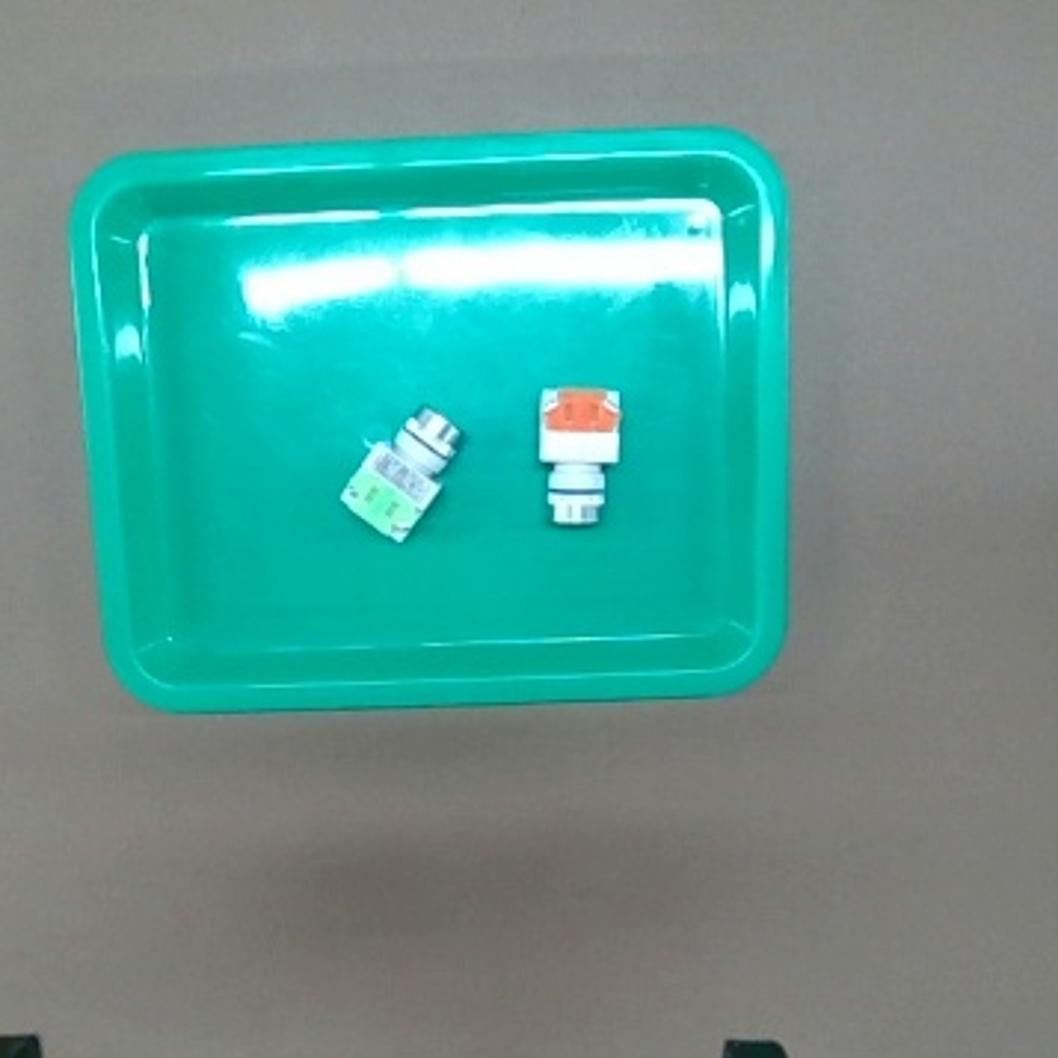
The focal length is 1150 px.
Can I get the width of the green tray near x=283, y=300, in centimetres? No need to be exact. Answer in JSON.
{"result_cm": 33}
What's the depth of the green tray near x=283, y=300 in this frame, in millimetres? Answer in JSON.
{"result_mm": 560}
